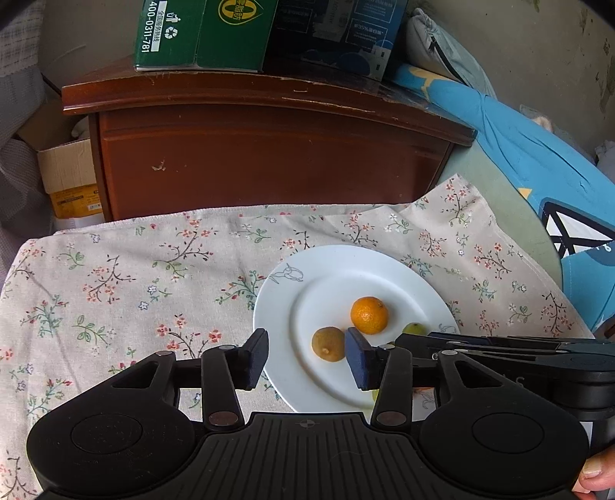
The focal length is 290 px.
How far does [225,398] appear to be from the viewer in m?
0.069

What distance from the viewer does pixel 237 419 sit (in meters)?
0.061

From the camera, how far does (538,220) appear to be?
0.853ft

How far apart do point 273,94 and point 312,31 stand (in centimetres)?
29.3

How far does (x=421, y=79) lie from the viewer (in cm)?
39.8

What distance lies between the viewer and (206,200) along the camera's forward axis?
29.7 cm

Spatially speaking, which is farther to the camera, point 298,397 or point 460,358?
point 298,397

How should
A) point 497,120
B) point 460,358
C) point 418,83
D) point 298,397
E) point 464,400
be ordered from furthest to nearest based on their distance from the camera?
point 418,83
point 497,120
point 298,397
point 460,358
point 464,400

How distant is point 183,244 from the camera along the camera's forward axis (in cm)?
27.1

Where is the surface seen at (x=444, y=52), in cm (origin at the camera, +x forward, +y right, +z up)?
(32.2, 21.5, 33.6)

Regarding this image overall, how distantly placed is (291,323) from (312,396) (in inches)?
2.59

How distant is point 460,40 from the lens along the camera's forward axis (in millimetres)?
545

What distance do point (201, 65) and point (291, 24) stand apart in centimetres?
31.3

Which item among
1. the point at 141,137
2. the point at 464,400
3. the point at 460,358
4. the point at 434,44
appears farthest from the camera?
the point at 434,44

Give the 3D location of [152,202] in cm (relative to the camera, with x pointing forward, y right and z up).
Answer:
(27.0, -16.8, 6.7)

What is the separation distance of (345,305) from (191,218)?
188 mm

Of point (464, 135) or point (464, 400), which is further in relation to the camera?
point (464, 135)

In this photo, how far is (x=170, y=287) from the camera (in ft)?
0.776

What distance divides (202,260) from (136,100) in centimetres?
16.4

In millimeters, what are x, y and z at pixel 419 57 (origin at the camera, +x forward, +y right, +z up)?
(382, 196, 369)

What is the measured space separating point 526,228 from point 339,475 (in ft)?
1.190

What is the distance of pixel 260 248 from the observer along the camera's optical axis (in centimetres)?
29.0

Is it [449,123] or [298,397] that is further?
[449,123]
